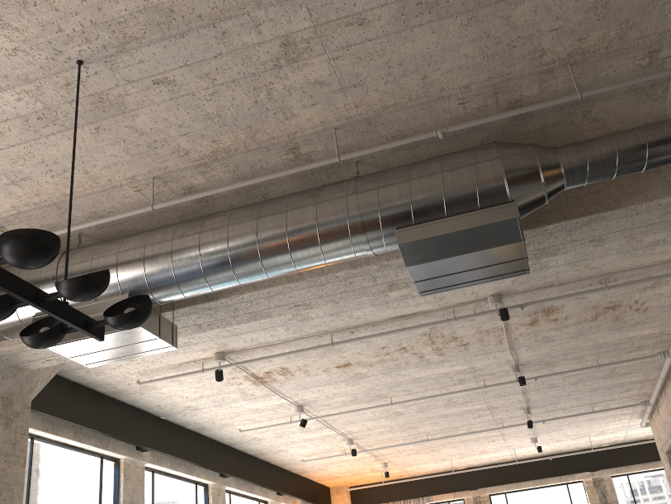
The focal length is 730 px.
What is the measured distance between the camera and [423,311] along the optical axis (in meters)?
6.45

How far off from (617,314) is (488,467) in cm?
682

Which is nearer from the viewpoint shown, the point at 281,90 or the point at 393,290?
the point at 281,90

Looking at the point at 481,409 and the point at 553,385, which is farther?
the point at 481,409

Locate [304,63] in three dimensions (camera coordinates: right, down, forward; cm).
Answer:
(-15, -93, 358)

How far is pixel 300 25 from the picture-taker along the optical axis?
3342mm

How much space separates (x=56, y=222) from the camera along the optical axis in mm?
4664

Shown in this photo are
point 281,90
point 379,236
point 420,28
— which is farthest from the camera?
point 379,236

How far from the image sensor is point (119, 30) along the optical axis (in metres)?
3.24

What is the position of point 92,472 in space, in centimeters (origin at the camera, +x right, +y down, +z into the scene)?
(-249, 225, 752)

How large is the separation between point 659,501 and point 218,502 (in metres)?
8.23

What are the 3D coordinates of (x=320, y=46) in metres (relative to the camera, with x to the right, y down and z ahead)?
(-0.07, -0.99, 3.49)

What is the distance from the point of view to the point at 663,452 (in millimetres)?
11212

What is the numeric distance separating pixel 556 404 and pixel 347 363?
416cm

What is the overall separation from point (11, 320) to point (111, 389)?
121 inches

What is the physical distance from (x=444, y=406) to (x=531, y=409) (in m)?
1.51

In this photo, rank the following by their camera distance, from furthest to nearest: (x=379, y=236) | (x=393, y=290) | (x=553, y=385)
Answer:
1. (x=553, y=385)
2. (x=393, y=290)
3. (x=379, y=236)

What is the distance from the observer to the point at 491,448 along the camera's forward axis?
12756 millimetres

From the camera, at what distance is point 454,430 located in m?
11.1

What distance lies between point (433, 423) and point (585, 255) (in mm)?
5348

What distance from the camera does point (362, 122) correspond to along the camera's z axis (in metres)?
4.08

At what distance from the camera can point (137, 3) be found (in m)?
3.11

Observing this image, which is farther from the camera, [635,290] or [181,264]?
[635,290]
